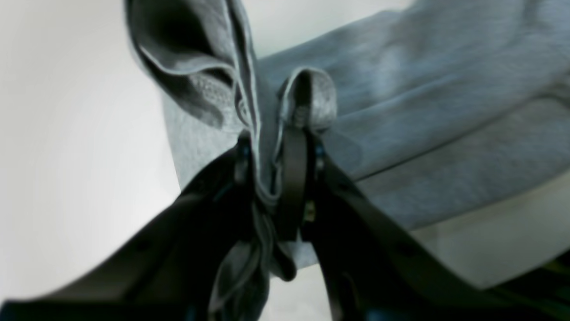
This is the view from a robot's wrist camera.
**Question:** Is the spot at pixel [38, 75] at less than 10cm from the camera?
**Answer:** no

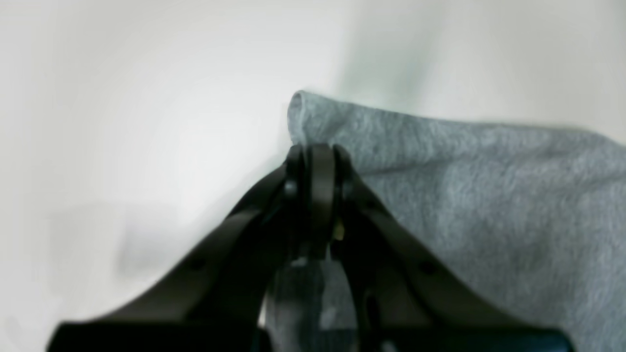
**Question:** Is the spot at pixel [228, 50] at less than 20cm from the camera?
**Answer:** yes

